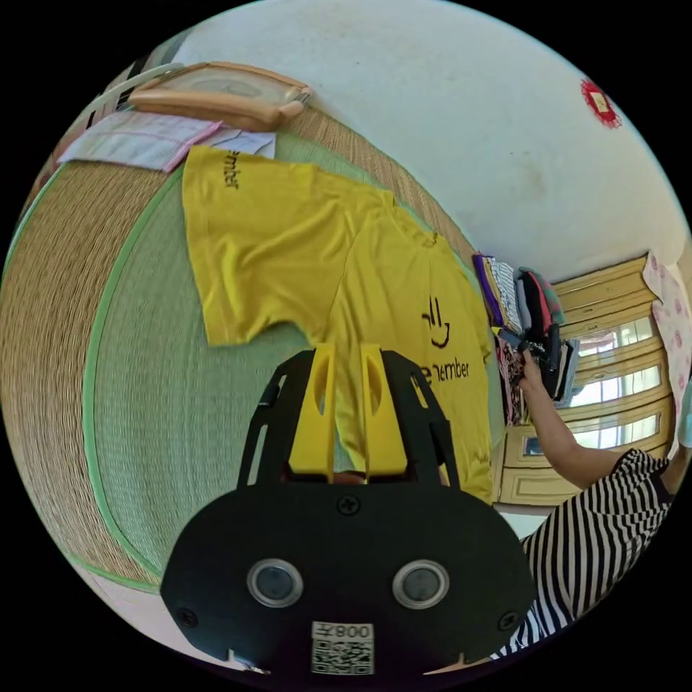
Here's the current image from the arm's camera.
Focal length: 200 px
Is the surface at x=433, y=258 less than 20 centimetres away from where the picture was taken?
no

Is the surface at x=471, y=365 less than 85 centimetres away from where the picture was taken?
yes

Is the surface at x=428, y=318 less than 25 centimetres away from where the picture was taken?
no

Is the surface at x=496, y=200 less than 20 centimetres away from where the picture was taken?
no

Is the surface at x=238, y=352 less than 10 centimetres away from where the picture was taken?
no

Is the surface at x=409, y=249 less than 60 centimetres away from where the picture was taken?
yes

